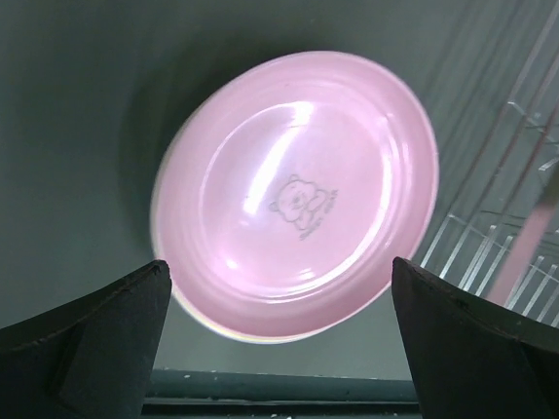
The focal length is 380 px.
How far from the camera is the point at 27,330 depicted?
3.10 inches

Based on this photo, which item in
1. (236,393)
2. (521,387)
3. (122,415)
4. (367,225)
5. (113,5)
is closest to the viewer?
(521,387)

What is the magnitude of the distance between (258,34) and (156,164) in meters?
0.11

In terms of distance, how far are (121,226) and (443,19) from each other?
293mm

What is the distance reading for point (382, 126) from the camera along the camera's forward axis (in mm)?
263

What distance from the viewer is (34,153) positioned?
0.714ft

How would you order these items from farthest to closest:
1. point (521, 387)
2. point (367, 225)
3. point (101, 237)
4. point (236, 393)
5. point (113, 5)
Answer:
1. point (236, 393)
2. point (367, 225)
3. point (101, 237)
4. point (113, 5)
5. point (521, 387)

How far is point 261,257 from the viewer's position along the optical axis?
0.27 meters

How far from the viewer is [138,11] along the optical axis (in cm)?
22.2

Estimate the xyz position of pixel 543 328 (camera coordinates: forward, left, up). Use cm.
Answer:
(7.9, -5.6, -2.5)

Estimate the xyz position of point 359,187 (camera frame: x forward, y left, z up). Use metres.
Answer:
(0.286, -0.060, 0.016)

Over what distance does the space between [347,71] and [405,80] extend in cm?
10.1

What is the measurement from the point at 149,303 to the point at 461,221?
0.33m

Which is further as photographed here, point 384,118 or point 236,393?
point 236,393

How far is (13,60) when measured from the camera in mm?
204

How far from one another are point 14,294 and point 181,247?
0.11 m

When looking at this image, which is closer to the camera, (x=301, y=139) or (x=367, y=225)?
(x=301, y=139)

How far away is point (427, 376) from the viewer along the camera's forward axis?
0.11 m

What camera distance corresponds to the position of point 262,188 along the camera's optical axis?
0.852 feet

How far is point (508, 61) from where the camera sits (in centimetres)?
34.5

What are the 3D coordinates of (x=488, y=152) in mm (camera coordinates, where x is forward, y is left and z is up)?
(363, -199, 54)

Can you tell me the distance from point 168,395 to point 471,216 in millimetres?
322
